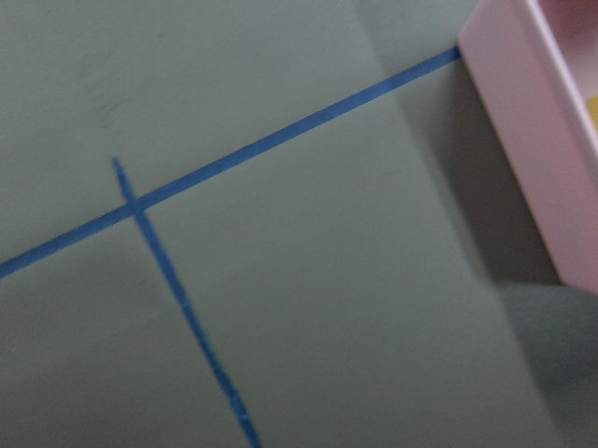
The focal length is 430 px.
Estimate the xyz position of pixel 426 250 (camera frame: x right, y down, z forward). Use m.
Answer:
(0.099, 0.019, 0.340)

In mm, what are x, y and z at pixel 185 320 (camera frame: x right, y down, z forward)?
(-86, 71, 330)

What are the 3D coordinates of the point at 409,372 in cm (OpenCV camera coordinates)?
(8.6, 11.4, 33.8)

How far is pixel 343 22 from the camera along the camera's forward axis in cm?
34.0

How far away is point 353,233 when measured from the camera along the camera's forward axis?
13.29 inches

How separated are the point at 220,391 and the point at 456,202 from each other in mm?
234

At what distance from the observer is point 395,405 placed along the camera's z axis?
33.7 cm

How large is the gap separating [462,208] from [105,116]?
28.4cm

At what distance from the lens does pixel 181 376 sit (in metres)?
0.33

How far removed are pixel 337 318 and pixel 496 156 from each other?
0.18m

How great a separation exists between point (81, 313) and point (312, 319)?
17.4cm

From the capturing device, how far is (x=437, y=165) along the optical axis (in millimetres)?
341

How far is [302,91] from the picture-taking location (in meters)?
0.34

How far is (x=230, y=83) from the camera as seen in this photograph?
1.098 feet

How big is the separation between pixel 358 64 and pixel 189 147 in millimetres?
146

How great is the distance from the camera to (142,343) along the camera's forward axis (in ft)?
1.08

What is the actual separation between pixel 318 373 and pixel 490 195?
0.19m

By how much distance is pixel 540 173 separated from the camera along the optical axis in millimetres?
306
